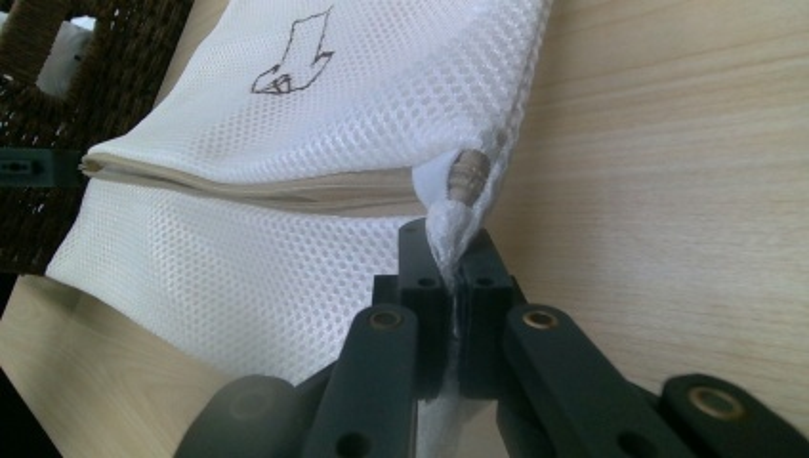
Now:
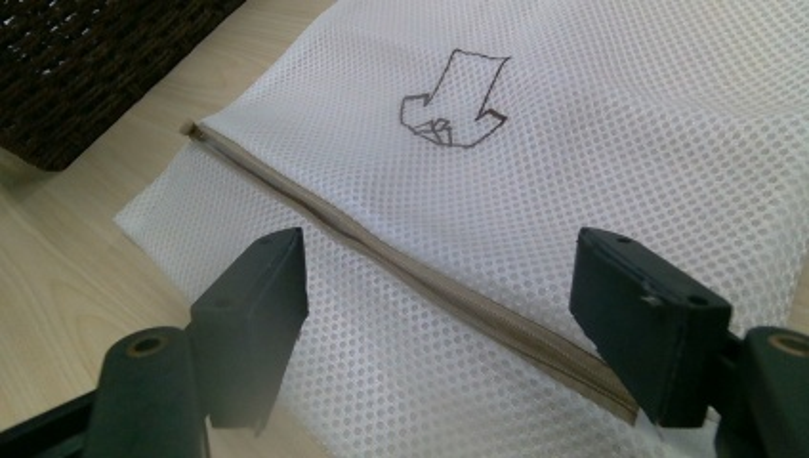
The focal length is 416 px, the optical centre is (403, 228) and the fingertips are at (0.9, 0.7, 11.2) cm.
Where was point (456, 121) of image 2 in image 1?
[295, 72]
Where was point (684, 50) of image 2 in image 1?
out of view
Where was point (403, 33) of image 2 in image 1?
[256, 27]
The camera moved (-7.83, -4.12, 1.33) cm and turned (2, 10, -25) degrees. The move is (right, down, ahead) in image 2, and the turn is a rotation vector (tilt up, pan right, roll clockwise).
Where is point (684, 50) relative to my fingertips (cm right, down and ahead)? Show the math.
In image 1: out of view, so can't triangulate
Depth by eye ≈ 18.8 cm
Right of the camera = (x - centre x) × depth / focal length = (684 - 403) × 18.8 / 416 = 12.7 cm
Down from the camera = (y - centre y) × depth / focal length = (50 - 228) × 18.8 / 416 = -8.0 cm
Offset = (right, down, depth) - fingertips = (12.7, -8.0, 18.8) - (0.9, 0.7, 11.2) = (11.8, -8.7, 7.6) cm
Would closing now pinch that exact spot? no
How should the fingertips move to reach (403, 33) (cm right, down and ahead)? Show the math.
In image 1: (256, 27)
Lens distortion: small
Corrected for the turn = (256, 27) rotated by (-2, -10, 25) degrees = (278, -28)
Disparity in x = 278 - 403 = -125 px
Pixels from centre = 278 - 403 = -125 px
Depth = (focal length × move right - pixels from centre × move ahead) / disparity = (416 × (-7.83) - (-125) × 1.33) / (-125) = (-3257.28 - (-166.25)) / (-125) = -3091.03 / (-125) = 24.7 cm
Right of the camera = (x - centre x) × depth / focal length = (403 - 403) × 24.7 / 416 = 0.0 cm
Down from the camera = (y - centre y) × depth / focal length = (33 - 228) × 24.7 / 416 = -11.6 cm
Offset = (right, down, depth) - fingertips = (0.0, -11.6, 24.7) - (0.9, 0.7, 11.2) = (-0.9, -12.3, 13.5) cm
Would closing now pinch that exact spot? no
